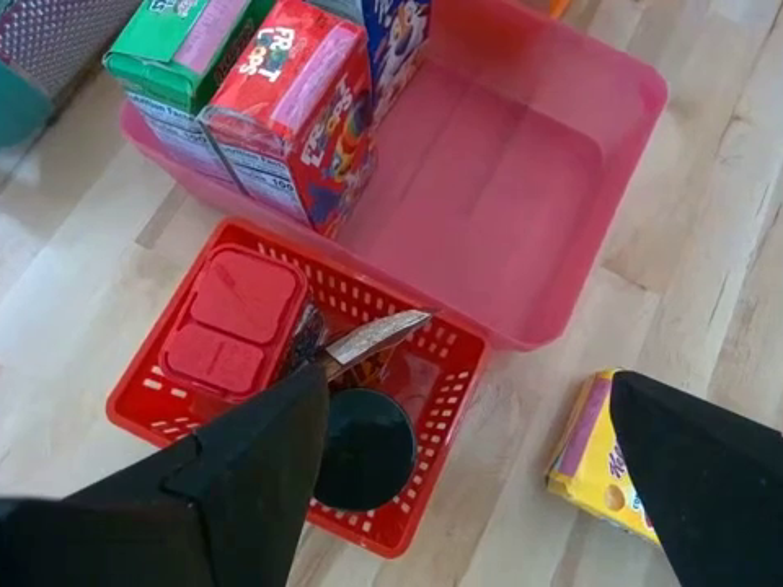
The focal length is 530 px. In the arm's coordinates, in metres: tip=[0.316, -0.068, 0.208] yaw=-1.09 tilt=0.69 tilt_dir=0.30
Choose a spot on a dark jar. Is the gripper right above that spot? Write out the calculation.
Dark jar: at (362, 449)
Spot straight below the gripper: (417, 430)
Error right in the image ~ -0.021 m
Error up in the image ~ -0.007 m
Image right, in the arm's axes = (cos(yaw), sin(yaw)) = (cos(-1.09), sin(-1.09)) = (0.462, -0.887)
Image up, in the arm's axes = (-sin(yaw), cos(yaw)) = (0.887, 0.462)
Move = error right * image right + error up * image up = -0.021 * (0.462, -0.887) + (-0.007) * (0.887, 0.462) = (-0.016, 0.015) m
New position = tip + move = (0.316, -0.068) + (-0.016, 0.015) = (0.300, -0.053) m
Distance to move = sqrt((-0.016)**2 + 0.015**2) = 0.022 m
Lined up (within 0.02 m)? 0.022 >= 0.02, so no
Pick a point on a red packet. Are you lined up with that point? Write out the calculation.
Red packet: at (232, 318)
Spot straight below the gripper: (417, 430)
Error right in the image ~ -0.077 m
Error up in the image ~ 0.048 m
Image right, in the arm's axes = (cos(yaw), sin(yaw)) = (cos(-1.09), sin(-1.09)) = (0.462, -0.887)
Image up, in the arm's axes = (-sin(yaw), cos(yaw)) = (0.887, 0.462)
Move = error right * image right + error up * image up = -0.077 * (0.462, -0.887) + 0.048 * (0.887, 0.462) = (0.007, 0.090) m
New position = tip + move = (0.316, -0.068) + (0.007, 0.090) = (0.323, 0.022) m
Distance to move = sqrt(0.007**2 + 0.090**2) = 0.090 m
Lined up (within 0.02 m)? 0.090 >= 0.02, so no
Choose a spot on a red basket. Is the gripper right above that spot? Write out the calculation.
Red basket: at (460, 349)
Spot straight below the gripper: (417, 430)
Error right in the image ~ 0.030 m
Error up in the image ~ 0.047 m
Image right, in the arm's axes = (cos(yaw), sin(yaw)) = (cos(-1.09), sin(-1.09)) = (0.462, -0.887)
Image up, in the arm's axes = (-sin(yaw), cos(yaw)) = (0.887, 0.462)
Move = error right * image right + error up * image up = 0.030 * (0.462, -0.887) + 0.047 * (0.887, 0.462) = (0.056, -0.005) m
New position = tip + move = (0.316, -0.068) + (0.056, -0.005) = (0.372, -0.073) m
Distance to move = sqrt(0.056**2 + (-0.005)**2) = 0.056 m
Lined up (within 0.02 m)? 0.056 >= 0.02, so no
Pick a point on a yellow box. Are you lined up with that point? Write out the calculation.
Yellow box: at (597, 465)
Spot straight below the gripper: (417, 430)
Error right in the image ~ 0.098 m
Error up in the image ~ -0.011 m
Image right, in the arm's axes = (cos(yaw), sin(yaw)) = (cos(-1.09), sin(-1.09)) = (0.462, -0.887)
Image up, in the arm's axes = (-sin(yaw), cos(yaw)) = (0.887, 0.462)
Move = error right * image right + error up * image up = 0.098 * (0.462, -0.887) + (-0.011) * (0.887, 0.462) = (0.036, -0.092) m
New position = tip + move = (0.316, -0.068) + (0.036, -0.092) = (0.352, -0.160) m
Distance to move = sqrt(0.036**2 + (-0.092)**2) = 0.099 m
Lined up (within 0.02 m)? 0.099 >= 0.02, so no
